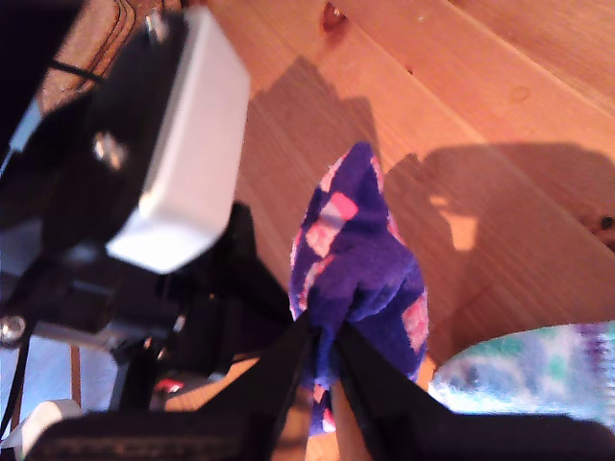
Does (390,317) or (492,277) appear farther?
(492,277)

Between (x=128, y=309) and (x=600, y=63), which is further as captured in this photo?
(x=600, y=63)

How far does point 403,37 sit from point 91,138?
0.25m

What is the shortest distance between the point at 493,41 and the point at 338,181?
0.566ft

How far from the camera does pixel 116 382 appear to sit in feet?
0.50

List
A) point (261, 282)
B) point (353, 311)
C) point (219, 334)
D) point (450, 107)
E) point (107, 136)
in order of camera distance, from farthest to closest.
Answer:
point (450, 107), point (261, 282), point (219, 334), point (353, 311), point (107, 136)

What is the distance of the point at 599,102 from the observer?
22.3 centimetres

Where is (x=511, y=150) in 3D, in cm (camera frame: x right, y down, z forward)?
(10.8, -4.4, 24.0)

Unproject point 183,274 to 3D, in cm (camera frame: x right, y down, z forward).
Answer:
(-4.7, 1.6, 15.7)

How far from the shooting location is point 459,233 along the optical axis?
0.801 feet

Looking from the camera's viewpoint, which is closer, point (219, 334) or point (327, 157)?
point (219, 334)

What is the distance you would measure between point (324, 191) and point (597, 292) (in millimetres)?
144

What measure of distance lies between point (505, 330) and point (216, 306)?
147 millimetres

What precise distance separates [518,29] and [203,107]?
0.759 ft

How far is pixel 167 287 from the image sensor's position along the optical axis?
0.495ft

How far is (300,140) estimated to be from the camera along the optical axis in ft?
1.05

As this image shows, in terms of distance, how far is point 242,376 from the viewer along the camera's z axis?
9.1 centimetres

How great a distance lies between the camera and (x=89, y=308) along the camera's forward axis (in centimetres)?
13.6

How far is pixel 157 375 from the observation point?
147mm

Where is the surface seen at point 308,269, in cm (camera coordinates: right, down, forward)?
(-0.1, 1.2, 13.8)

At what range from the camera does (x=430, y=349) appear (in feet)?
0.78

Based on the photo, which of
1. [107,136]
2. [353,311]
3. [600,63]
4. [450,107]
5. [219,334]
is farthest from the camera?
[450,107]

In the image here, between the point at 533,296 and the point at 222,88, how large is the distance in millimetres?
186
